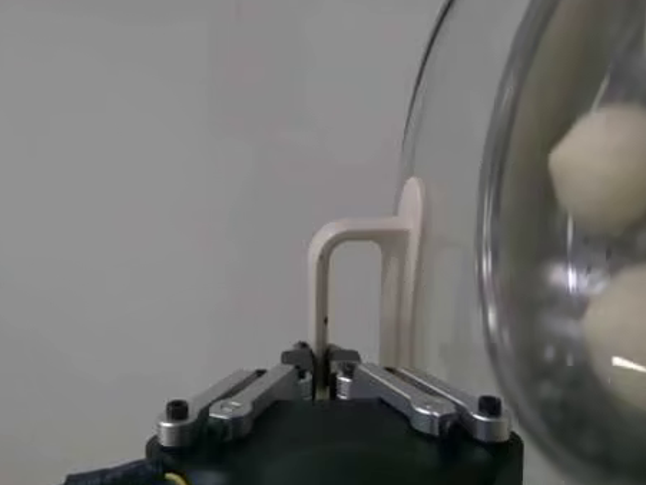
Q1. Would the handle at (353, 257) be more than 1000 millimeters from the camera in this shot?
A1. No.

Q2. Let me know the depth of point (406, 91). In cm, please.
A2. 52.5 centimeters.

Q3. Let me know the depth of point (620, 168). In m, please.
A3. 0.284 meters.

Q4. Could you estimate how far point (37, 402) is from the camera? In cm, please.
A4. 58.0 centimeters.

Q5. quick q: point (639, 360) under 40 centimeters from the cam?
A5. Yes.

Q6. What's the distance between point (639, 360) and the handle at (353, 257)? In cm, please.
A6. 38.1 centimeters.

